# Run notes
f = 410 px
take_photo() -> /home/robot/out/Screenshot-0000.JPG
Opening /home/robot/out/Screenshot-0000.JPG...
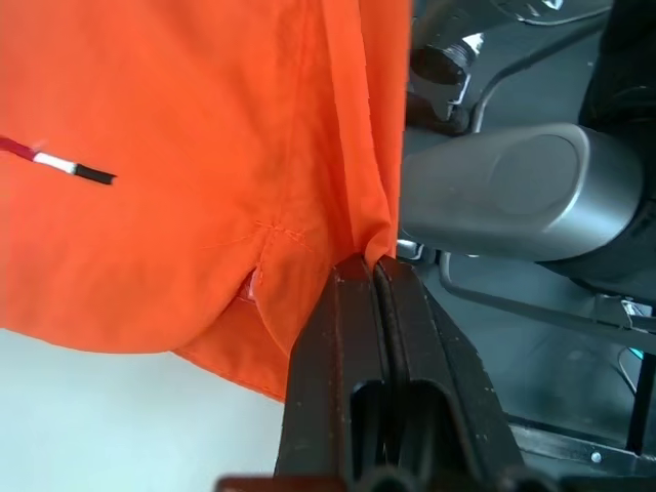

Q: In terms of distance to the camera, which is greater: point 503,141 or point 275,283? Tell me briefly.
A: That would be point 503,141.
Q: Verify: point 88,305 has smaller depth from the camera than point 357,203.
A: no
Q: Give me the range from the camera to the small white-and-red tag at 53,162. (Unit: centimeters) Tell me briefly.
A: I'd say 12.2 centimeters.
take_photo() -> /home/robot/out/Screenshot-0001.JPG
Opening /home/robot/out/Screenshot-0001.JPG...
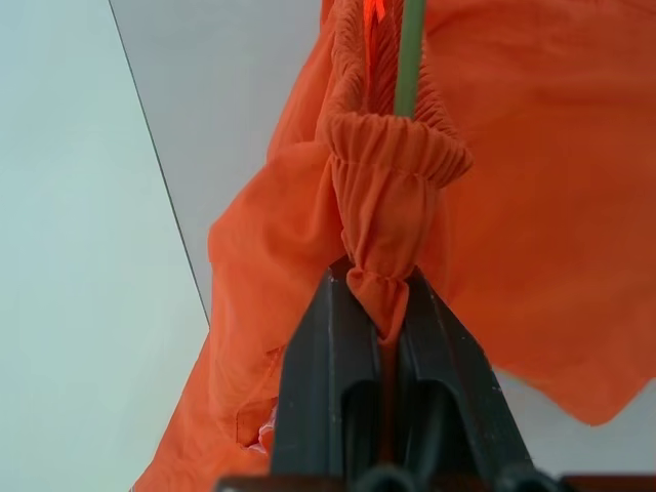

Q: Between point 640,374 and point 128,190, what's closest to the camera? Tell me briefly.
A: Point 640,374 is closest.
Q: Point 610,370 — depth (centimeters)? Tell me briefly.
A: It's 21.5 centimeters away.
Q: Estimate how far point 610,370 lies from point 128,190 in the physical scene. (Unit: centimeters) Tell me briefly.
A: Around 34.5 centimeters.
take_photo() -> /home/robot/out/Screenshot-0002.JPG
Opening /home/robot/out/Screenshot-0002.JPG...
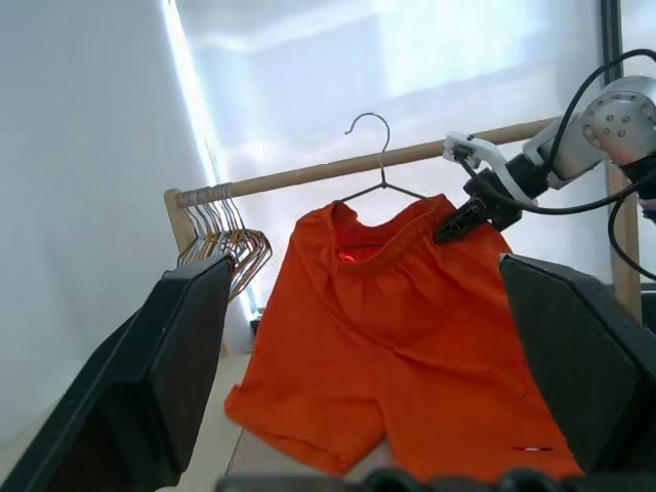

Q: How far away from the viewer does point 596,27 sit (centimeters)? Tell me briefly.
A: 110.4 centimeters.
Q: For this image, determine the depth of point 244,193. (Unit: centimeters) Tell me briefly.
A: Approximately 71.5 centimeters.
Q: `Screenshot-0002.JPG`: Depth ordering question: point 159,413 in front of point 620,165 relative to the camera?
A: yes
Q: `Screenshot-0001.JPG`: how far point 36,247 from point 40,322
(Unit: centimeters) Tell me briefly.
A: Just about 6.5 centimeters.
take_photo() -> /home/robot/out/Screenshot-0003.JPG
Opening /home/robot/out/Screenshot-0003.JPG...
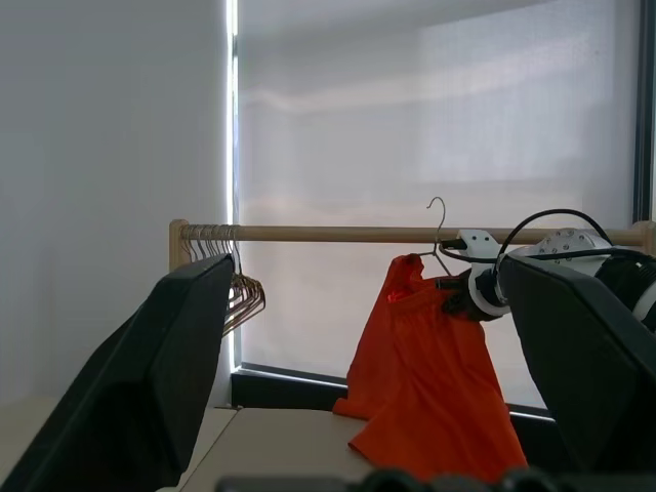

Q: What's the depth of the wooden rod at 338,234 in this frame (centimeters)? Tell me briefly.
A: Looks like 69.0 centimeters.
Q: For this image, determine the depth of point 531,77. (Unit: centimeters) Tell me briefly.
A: 119.0 centimeters from the camera.
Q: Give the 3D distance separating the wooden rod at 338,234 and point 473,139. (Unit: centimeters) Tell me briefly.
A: Approximately 77.3 centimeters.
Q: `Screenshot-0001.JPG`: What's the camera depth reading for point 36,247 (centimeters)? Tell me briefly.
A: 34.5 centimeters, roughly.
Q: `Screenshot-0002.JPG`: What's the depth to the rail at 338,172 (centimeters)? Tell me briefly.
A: Around 71.9 centimeters.
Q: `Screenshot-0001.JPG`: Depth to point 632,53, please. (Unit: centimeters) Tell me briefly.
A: 21.2 centimeters from the camera.
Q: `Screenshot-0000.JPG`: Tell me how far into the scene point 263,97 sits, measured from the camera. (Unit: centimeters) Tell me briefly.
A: Roughly 10.7 centimeters from the viewpoint.
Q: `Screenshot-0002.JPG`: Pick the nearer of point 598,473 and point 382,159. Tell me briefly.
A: The closer one is point 598,473.
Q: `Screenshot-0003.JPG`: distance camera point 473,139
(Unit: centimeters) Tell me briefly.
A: Somewhere near 124.8 centimeters.
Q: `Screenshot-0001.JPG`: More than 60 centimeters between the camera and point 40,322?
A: no
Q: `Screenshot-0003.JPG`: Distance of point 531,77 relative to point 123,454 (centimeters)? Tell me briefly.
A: Estimated: 140.7 centimeters.
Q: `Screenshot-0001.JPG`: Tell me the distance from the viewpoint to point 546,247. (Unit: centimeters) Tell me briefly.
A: Its depth is about 22.3 centimeters.
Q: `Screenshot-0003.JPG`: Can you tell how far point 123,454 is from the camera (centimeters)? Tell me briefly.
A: About 6.4 centimeters.
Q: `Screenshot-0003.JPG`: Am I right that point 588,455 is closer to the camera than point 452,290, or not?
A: yes
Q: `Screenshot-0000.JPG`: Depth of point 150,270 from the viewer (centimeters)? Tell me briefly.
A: I'd estimate 11.0 centimeters.
